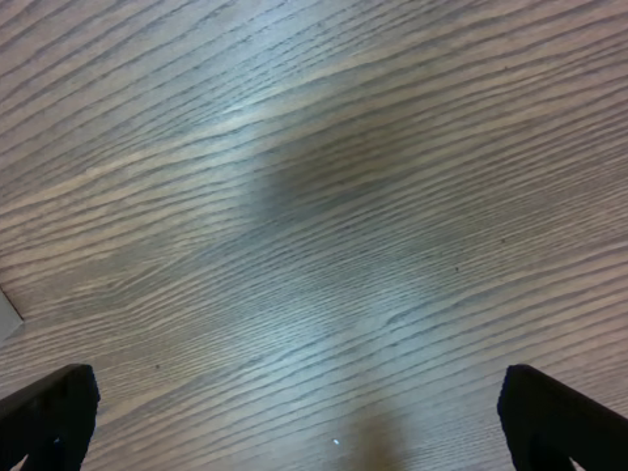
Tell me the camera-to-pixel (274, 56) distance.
23.4cm

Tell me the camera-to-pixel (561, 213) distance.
26.9cm

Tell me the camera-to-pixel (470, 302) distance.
28.9cm

